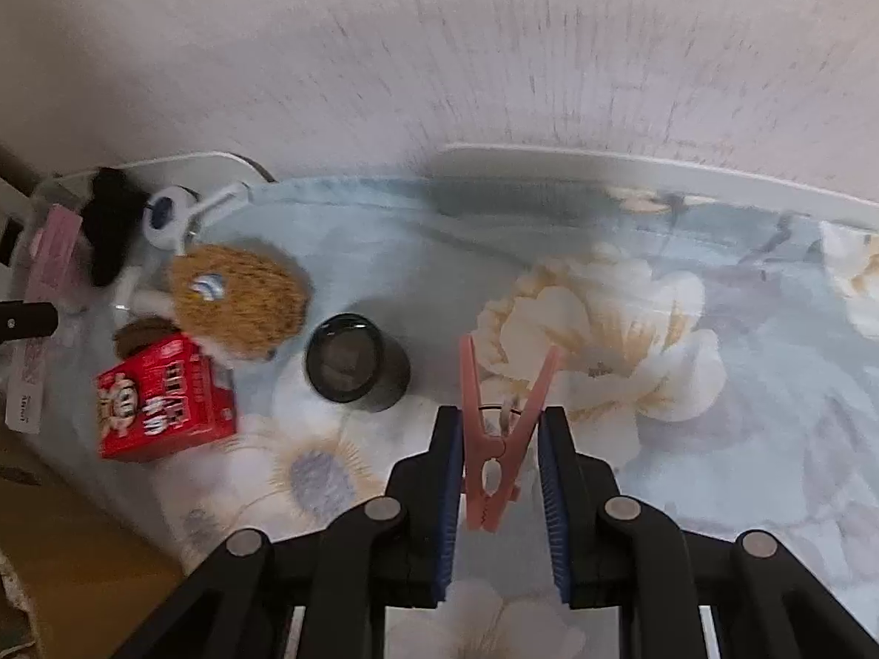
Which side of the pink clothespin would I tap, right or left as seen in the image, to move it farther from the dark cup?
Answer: Left.
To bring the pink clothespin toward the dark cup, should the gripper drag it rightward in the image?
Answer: No.
